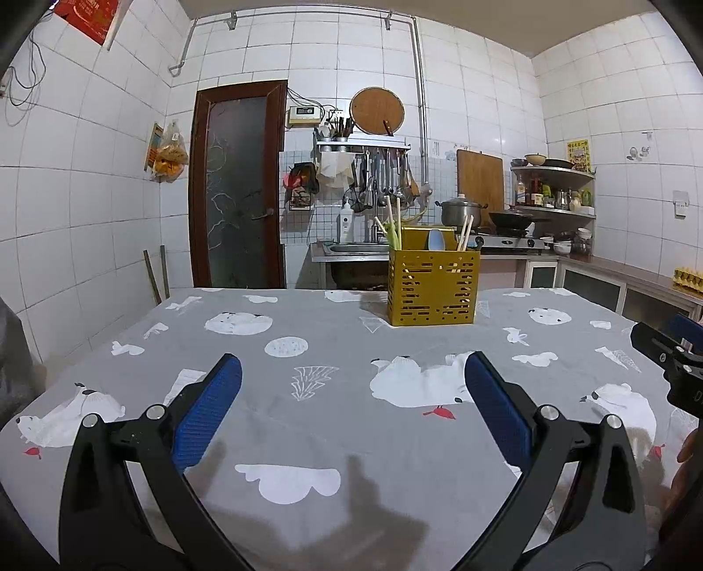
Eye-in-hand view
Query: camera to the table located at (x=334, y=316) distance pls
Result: 1.6ft.
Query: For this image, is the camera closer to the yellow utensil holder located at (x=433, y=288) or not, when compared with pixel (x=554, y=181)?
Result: Yes.
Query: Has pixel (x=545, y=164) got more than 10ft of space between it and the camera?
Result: No.
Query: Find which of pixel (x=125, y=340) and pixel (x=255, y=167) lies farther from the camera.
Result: Pixel (x=255, y=167).
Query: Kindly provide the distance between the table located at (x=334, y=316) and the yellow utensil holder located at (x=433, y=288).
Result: 0.6ft.
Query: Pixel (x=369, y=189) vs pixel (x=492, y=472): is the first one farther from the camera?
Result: Yes.
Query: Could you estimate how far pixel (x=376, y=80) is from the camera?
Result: 5.0ft.
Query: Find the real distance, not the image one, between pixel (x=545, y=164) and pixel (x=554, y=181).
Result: 0.6ft.
